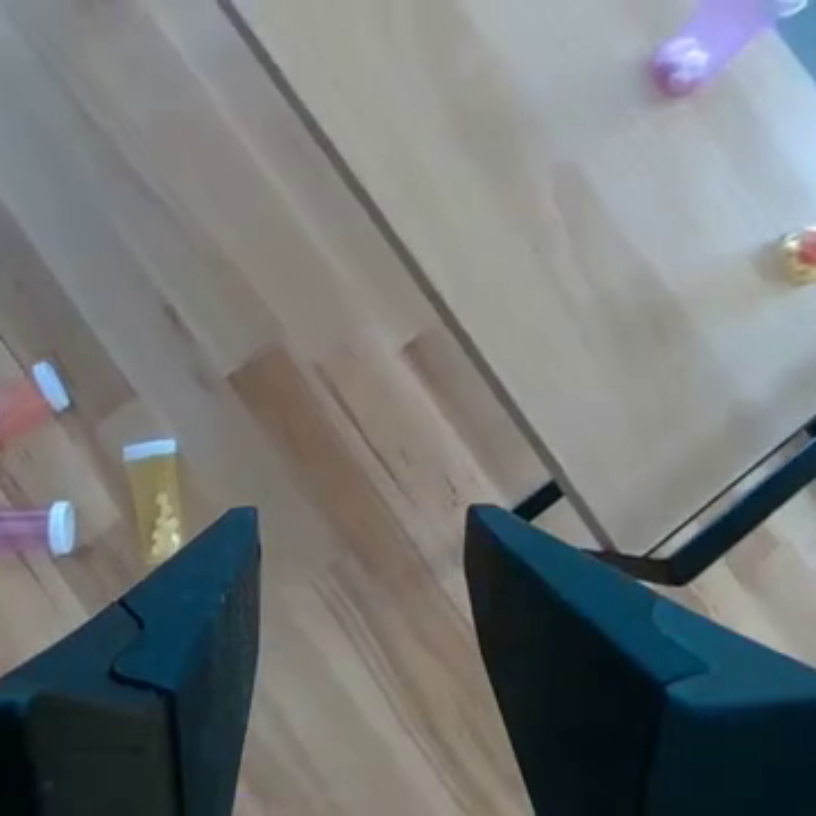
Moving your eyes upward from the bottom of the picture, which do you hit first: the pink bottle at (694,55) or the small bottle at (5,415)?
The small bottle
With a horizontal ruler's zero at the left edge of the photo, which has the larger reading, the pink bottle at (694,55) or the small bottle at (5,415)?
The pink bottle
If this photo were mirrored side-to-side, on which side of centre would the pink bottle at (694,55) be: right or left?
Left
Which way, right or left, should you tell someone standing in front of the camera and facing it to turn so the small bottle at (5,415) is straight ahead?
Right
